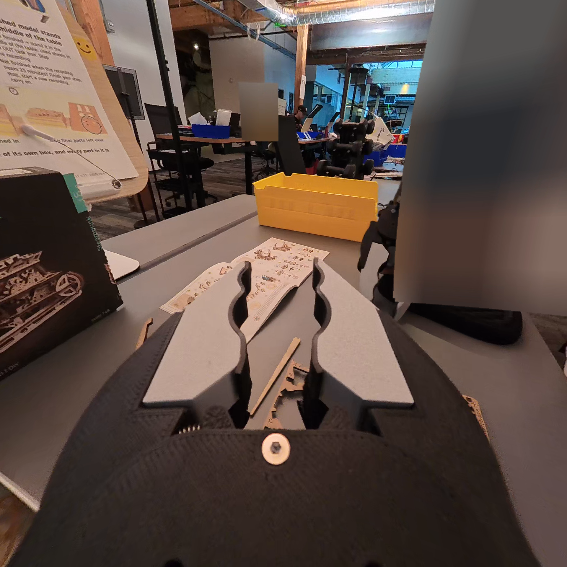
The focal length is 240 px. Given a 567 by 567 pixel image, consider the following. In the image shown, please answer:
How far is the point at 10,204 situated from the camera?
200 mm

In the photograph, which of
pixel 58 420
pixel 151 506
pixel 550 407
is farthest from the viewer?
pixel 550 407

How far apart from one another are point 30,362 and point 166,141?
290.7cm

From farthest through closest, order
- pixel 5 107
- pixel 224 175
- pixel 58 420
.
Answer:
pixel 224 175 → pixel 5 107 → pixel 58 420

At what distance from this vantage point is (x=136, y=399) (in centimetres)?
6.4

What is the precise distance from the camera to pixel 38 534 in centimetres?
4.3

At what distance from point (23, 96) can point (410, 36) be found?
22.242 ft

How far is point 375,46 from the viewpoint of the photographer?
4944 millimetres

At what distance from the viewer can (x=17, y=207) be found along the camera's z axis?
8.04 inches

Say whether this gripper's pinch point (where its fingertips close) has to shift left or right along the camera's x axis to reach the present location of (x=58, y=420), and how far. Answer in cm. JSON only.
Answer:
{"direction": "left", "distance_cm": 18.8}

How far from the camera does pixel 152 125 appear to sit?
2.620 metres

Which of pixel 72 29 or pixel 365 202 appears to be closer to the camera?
pixel 72 29

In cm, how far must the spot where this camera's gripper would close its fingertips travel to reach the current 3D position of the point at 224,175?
539.1

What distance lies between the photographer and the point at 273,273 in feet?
1.359

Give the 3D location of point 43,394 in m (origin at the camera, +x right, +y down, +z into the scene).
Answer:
(-0.219, 0.102, 0.218)

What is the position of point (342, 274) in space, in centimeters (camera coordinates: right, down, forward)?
(10.7, -1.7, 43.0)

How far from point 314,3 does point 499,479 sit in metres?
6.941

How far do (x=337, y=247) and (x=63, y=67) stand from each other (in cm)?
49.2

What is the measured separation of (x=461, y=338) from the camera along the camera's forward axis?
305mm

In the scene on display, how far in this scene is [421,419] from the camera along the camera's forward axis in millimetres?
59

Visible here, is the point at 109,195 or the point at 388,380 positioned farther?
the point at 109,195

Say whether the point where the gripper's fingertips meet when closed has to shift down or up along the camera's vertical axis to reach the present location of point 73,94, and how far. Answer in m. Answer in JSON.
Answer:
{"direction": "up", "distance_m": 0.227}

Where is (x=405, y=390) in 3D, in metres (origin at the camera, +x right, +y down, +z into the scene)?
(0.034, 0.029, 0.065)

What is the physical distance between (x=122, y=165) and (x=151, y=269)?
0.527 ft

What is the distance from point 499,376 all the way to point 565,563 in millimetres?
148

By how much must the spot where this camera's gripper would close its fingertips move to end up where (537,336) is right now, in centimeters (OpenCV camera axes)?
(33.7, 8.4, 16.1)

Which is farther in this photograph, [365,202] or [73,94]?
[365,202]
